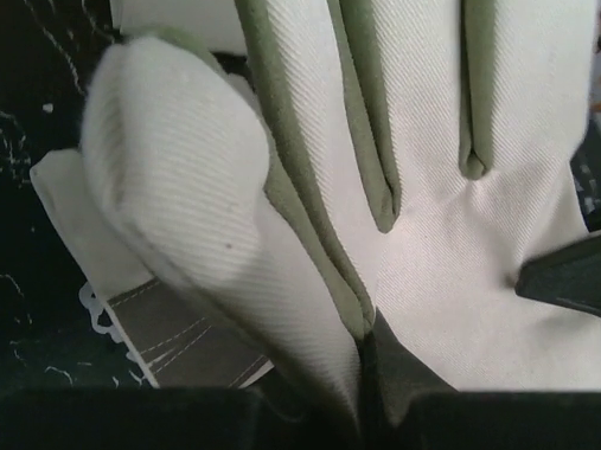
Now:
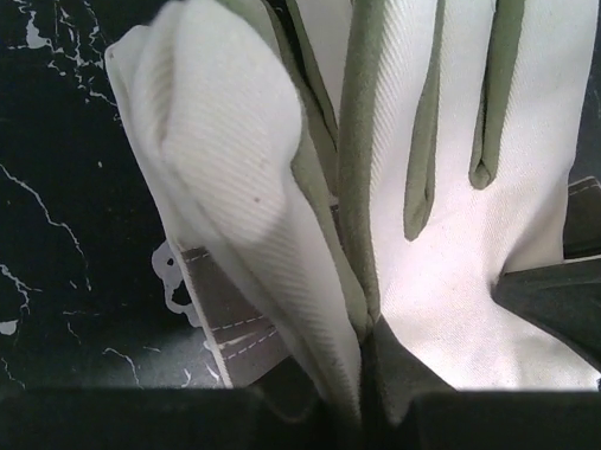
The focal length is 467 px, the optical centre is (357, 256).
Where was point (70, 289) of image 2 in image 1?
[15, 323]
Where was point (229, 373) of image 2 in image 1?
[150, 370]
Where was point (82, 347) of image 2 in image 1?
[27, 368]
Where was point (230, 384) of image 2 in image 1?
[151, 378]
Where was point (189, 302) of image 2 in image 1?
[111, 324]
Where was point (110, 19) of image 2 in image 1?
[34, 131]
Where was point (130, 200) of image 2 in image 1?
[59, 253]
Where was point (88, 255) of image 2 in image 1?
[28, 296]
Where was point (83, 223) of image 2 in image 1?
[22, 273]
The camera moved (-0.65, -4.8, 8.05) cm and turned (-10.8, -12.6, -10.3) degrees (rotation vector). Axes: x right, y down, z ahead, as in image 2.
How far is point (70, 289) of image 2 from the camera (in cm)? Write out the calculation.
In image 1: (15, 323)
Lens distortion: small
Corrected for the turn = (15, 323) rotated by (10.8, 12.6, 10.3) degrees = (154, 186)
Shift in y = 186 - 289 = -103 px
Pixels from centre = 186 - 256 = -70 px
Depth = (focal length · move down - pixels from centre · move ahead) / shift = (467 · (-4.8) - (-70) · 8.05) / (-103) = (-2241.6 - (-563.5)) / (-103) = -1678.1 / (-103) = 16.3 cm
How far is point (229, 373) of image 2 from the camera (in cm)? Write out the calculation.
In image 1: (150, 370)
Lens distortion: small
Corrected for the turn = (150, 370) rotated by (10.8, 12.6, 10.3) degrees = (259, 249)
Shift in y = 249 - 373 = -124 px
Pixels from centre = 249 - 256 = -7 px
Depth = (focal length · move down - pixels from centre · move ahead) / shift = (467 · (-4.8) - (-7) · 8.05) / (-124) = (-2241.6 - (-56.35)) / (-124) = -2185.25 / (-124) = 17.6 cm
